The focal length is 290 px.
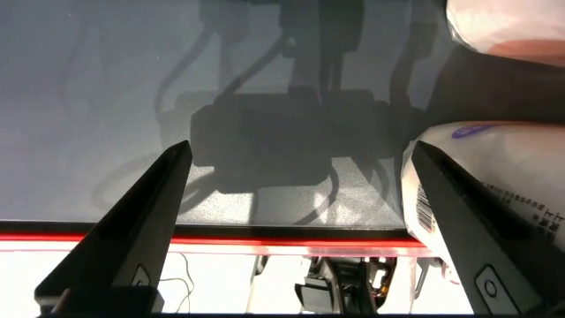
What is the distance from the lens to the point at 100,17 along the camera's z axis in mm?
152

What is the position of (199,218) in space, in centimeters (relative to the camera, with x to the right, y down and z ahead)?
(-4.9, 3.4, 17.3)

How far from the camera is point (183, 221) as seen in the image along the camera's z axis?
17.2 centimetres

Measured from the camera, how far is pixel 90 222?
16.5cm

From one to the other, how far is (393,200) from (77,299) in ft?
0.544

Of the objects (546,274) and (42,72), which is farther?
(42,72)

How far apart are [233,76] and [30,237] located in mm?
146

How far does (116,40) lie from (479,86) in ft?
0.672

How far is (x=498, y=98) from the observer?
0.170 m

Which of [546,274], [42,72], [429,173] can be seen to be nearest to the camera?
[546,274]

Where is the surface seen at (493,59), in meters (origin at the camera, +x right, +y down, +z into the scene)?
(0.120, -0.058, 0.165)

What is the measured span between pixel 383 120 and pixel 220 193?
10.5 centimetres

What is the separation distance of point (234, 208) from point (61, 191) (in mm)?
97

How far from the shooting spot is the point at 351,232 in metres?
0.186

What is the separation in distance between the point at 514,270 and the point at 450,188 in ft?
0.110

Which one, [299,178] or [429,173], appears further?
[299,178]

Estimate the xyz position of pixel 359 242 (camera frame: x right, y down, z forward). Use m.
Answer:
(0.049, 0.051, 0.184)

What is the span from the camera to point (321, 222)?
0.182 meters

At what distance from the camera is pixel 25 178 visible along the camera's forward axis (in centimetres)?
16.0

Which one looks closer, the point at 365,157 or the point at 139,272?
the point at 139,272

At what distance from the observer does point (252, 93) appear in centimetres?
16.4

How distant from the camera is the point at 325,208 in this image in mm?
180

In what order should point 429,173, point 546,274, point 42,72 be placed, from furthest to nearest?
point 42,72 > point 429,173 > point 546,274
